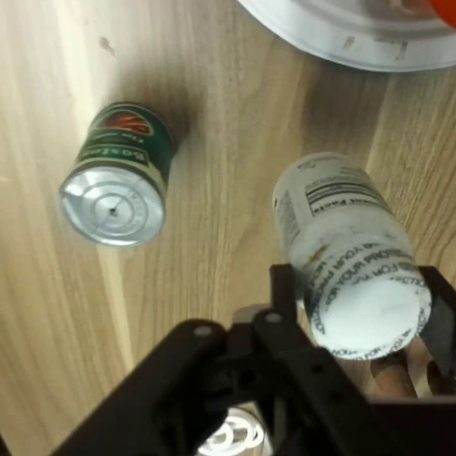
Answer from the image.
**Check whether the white cylindrical plastic bottle measures more than 0.1 meters from side to side. Yes or no?**
No.

**Camera distance of the round white plate in meters?**
Approximately 0.213 meters.

